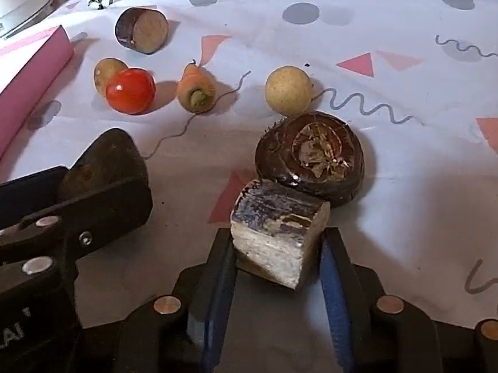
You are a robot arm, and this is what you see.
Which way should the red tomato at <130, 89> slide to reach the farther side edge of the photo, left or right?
right
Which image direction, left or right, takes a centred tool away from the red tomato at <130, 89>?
right
